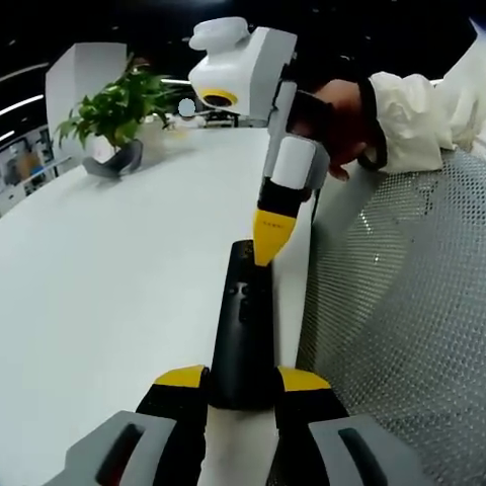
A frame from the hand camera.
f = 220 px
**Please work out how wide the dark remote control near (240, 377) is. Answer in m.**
My estimate is 0.034 m.

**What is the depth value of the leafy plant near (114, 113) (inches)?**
Somewhere near 15.5 in.

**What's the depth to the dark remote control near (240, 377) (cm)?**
It's about 10.4 cm away.

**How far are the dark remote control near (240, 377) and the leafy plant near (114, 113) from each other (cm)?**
Straight line: 64.2 cm.

